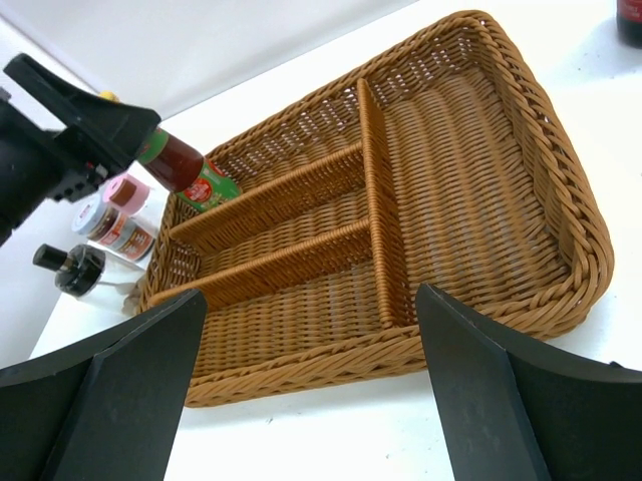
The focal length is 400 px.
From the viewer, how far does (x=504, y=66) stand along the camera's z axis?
0.953ft

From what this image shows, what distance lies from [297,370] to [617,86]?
31.8 centimetres

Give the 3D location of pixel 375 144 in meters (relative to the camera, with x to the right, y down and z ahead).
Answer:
(0.046, -0.086, 0.343)

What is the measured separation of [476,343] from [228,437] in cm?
31.4

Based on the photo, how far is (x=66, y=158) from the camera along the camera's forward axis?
301mm

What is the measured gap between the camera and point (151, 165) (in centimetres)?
38.7

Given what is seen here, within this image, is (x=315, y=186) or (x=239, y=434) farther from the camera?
(x=315, y=186)

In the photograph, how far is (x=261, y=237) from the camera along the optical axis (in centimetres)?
43.4

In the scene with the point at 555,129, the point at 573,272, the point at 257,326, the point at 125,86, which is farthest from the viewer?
the point at 125,86

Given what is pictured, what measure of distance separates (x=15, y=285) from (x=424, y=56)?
29.80 inches

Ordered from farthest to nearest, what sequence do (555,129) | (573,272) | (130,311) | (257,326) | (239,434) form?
(130,311) > (257,326) > (239,434) > (555,129) > (573,272)

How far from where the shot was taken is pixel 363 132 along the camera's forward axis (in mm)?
335

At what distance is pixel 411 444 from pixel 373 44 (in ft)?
1.537

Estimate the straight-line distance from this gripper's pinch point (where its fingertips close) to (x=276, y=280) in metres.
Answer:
0.213

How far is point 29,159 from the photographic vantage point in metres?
0.287

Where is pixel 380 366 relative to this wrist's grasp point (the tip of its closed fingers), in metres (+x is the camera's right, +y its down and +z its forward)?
(0.045, 0.066, 0.126)

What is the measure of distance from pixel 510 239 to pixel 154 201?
0.552m

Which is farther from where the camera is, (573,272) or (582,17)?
(582,17)

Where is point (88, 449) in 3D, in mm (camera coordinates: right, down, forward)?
(-45, 40, 76)

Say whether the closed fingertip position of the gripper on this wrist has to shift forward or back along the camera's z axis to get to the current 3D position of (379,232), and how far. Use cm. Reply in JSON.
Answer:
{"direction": "forward", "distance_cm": 12.7}

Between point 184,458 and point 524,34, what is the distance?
51.3 centimetres

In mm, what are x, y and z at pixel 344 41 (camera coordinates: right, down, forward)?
(31, -289, 559)

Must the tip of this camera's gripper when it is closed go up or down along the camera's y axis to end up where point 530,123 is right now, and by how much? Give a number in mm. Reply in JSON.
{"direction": "up", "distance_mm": 97}

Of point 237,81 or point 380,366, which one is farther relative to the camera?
point 237,81

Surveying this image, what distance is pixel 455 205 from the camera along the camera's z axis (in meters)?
0.314

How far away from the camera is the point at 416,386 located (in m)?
0.275

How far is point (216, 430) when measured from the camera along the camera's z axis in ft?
1.162
